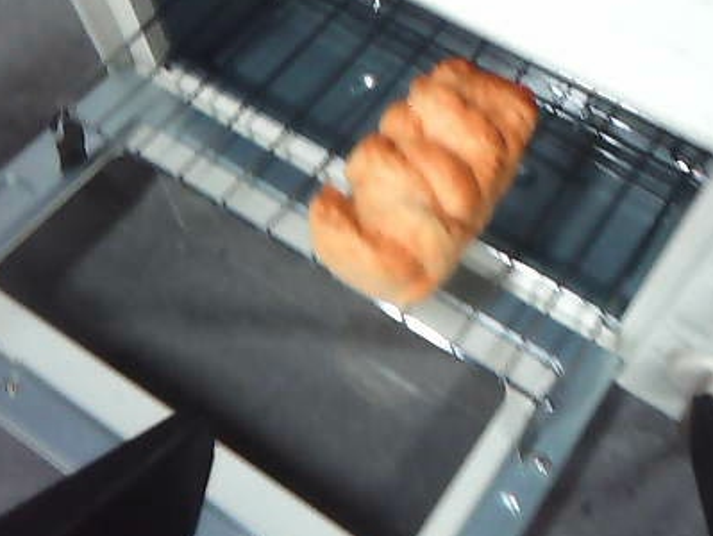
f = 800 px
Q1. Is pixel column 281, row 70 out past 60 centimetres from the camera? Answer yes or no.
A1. No

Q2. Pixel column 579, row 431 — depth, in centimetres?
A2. Approx. 33.7 centimetres

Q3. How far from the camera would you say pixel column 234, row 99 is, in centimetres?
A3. Approx. 40.8 centimetres

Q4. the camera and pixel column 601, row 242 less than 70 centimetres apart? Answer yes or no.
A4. Yes

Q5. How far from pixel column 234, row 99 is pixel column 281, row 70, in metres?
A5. Approx. 0.049 metres

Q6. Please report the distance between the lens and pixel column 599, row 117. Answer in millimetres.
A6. Approx. 408 millimetres

